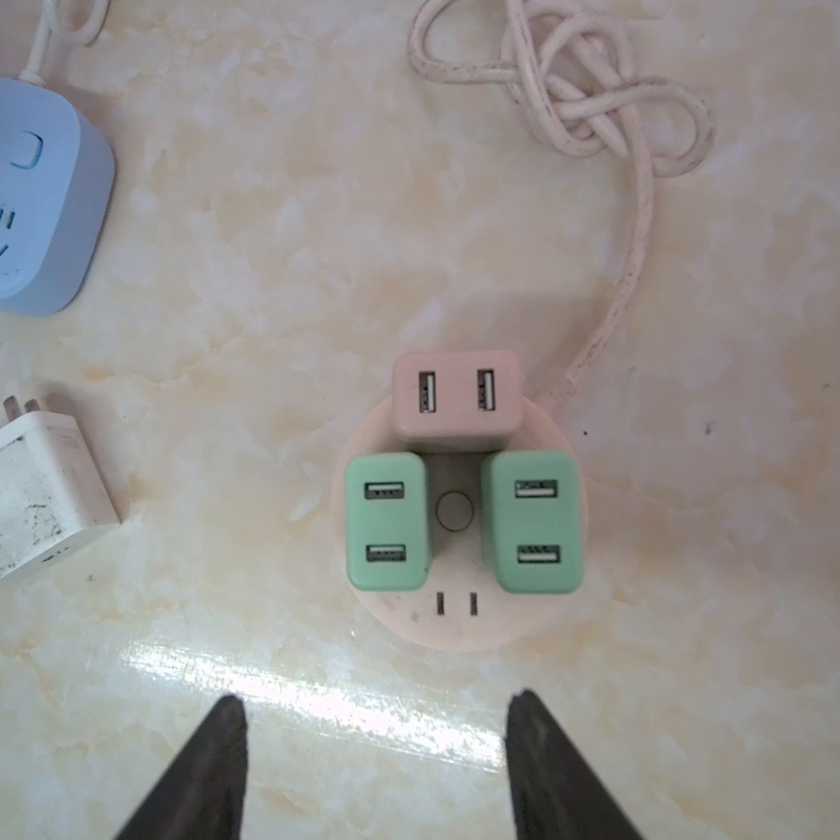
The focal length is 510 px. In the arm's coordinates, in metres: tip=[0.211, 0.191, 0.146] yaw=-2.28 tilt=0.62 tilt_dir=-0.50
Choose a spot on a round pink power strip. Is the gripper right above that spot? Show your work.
Round pink power strip: at (451, 628)
Spot straight below the gripper: (412, 613)
Offset right in the image ≈ 0.015 m
Offset up in the image ≈ -0.005 m
Image right, in the arm's axes = (cos(yaw), sin(yaw)) = (cos(-2.28), sin(-2.28)) = (-0.651, -0.759)
Image up, in the arm's axes = (-sin(yaw), cos(yaw)) = (0.759, -0.651)
Move = offset right × image right + offset up × image up = 0.015 × (-0.651, -0.759) + (-0.005) × (0.759, -0.651) = (-0.014, -0.008) m
Target = tip + move = (0.211, 0.191) + (-0.014, -0.008) = (0.197, 0.183) m
Length of the move = √((-0.014)² + (-0.008)²) = 0.016 m
Lined up (within 0.02 m)? 0.016 < 0.02, so yes
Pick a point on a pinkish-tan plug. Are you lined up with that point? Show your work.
Pinkish-tan plug: at (459, 392)
Spot straight below the gripper: (412, 613)
Offset right in the image ≈ 0.018 m
Offset up in the image ≈ 0.071 m
Image right, in the arm's axes = (cos(yaw), sin(yaw)) = (cos(-2.28), sin(-2.28)) = (-0.651, -0.759)
Image up, in the arm's axes = (-sin(yaw), cos(yaw)) = (0.759, -0.651)
Move = offset right × image right + offset up × image up = 0.018 × (-0.651, -0.759) + 0.071 × (0.759, -0.651) = (0.042, -0.060) m
Target = tip + move = (0.211, 0.191) + (0.042, -0.060) = (0.253, 0.131) m
Length of the move = √(0.042² + (-0.060)²) = 0.073 m
Lined up (within 0.02 m)? 0.073 ≥ 0.02, so no
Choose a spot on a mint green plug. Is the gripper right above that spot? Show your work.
Mint green plug: at (386, 519)
Spot straight below the gripper: (412, 613)
Offset right in the image ≈ -0.005 m
Offset up in the image ≈ 0.034 m
Image right, in the arm's axes = (cos(yaw), sin(yaw)) = (cos(-2.28), sin(-2.28)) = (-0.651, -0.759)
Image up, in the arm's axes = (-sin(yaw), cos(yaw)) = (0.759, -0.651)
Move = offset right × image right + offset up × image up = -0.005 × (-0.651, -0.759) + 0.034 × (0.759, -0.651) = (0.029, -0.018) m
Target = tip + move = (0.211, 0.191) + (0.029, -0.018) = (0.240, 0.173) m
Length of the move = √(0.029² + (-0.018)²) = 0.034 m
Lined up (within 0.02 m)? 0.034 ≥ 0.02, so no
